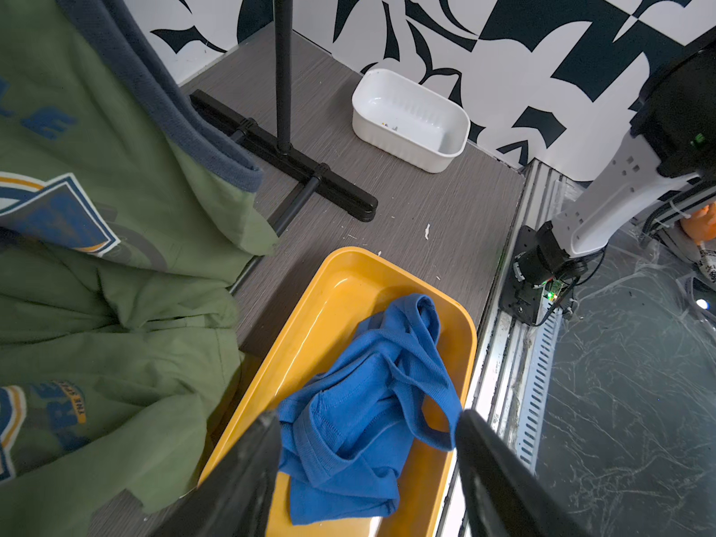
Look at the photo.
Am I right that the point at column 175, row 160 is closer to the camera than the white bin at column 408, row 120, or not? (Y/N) Y
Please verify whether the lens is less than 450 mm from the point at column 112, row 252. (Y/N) Y
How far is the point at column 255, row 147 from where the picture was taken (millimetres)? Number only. 545
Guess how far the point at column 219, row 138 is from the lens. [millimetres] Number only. 203
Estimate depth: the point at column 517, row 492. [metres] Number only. 0.065
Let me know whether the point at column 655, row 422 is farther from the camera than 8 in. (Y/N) Y
